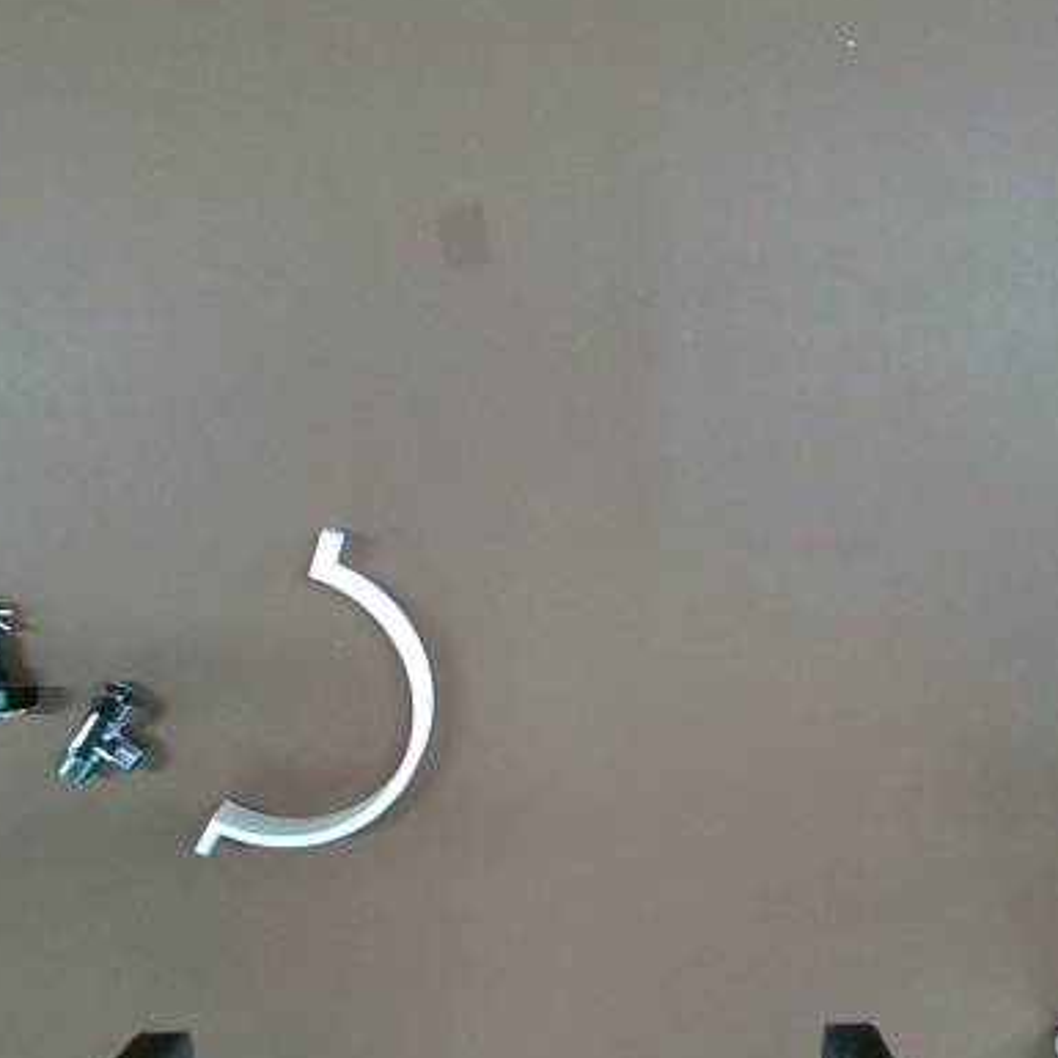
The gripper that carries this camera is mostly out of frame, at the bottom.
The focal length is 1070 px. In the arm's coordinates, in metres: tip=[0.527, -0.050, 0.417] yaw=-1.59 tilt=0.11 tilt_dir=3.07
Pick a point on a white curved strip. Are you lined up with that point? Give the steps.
White curved strip: pixel (421, 699)
Spot straight below the gripper: (565, 608)
Gap right in the image ≈ -0.079 m
Gap up in the image ≈ -0.047 m
Image right, in the arm's axes = (cos(yaw), sin(yaw)) = (cos(-1.59), sin(-1.59)) = (-0.019, -1.000)
Image up, in the arm's axes = (-sin(yaw), cos(yaw)) = (1.000, -0.019)
Move = gap right × image right + gap up × image up = -0.079 × (-0.019, -1.000) + (-0.047) × (1.000, -0.019) = (-0.045, 0.080) m
Goal = tip + move = (0.527, -0.050) + (-0.045, 0.080) = (0.482, 0.030) m
Length of the move = √((-0.045)² + 0.080²) = 0.092 m
Lined up (within 0.02 m)? 0.092 ≥ 0.02, so no
